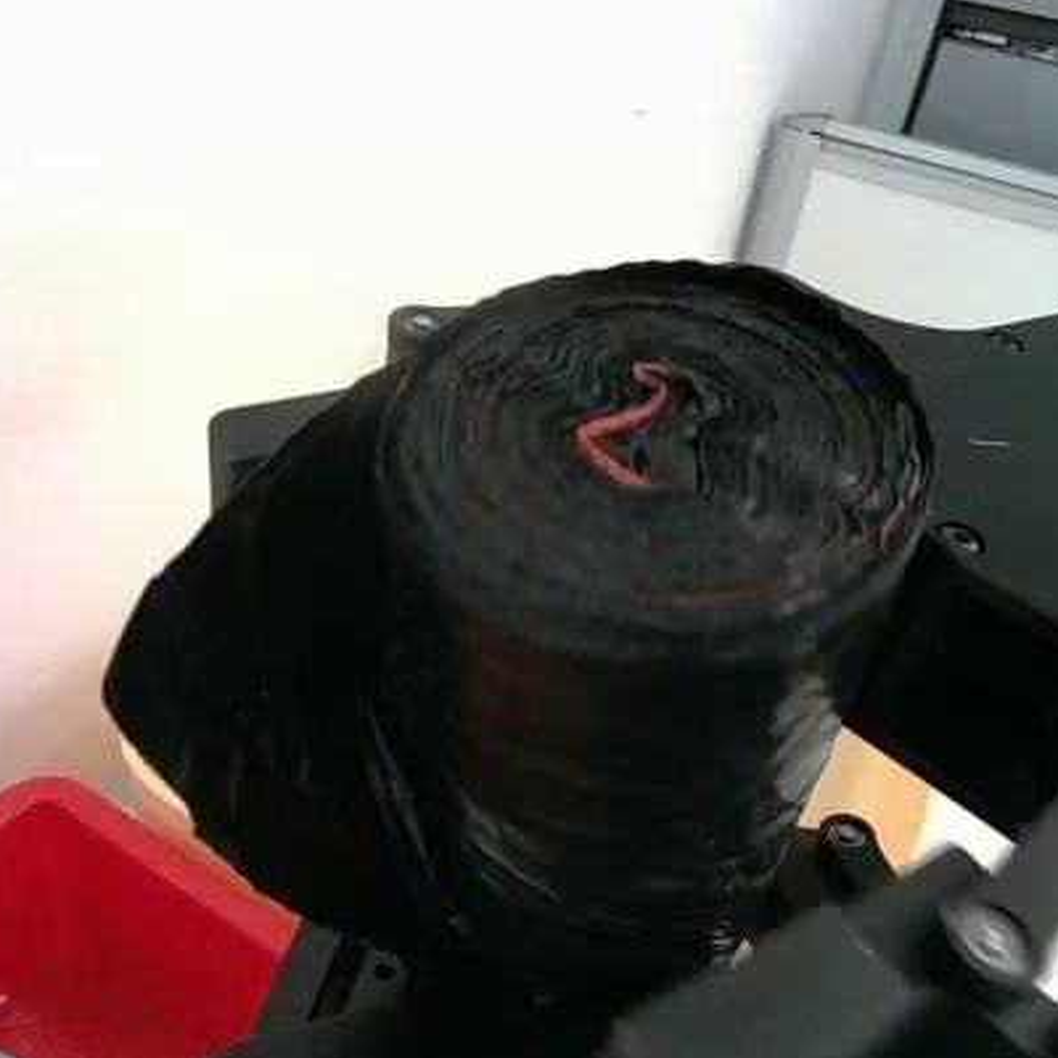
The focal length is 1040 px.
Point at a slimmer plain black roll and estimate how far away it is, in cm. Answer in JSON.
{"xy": [517, 636], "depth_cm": 7.2}
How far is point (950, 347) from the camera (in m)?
0.13
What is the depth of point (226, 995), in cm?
30.0
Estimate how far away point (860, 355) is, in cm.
8.8
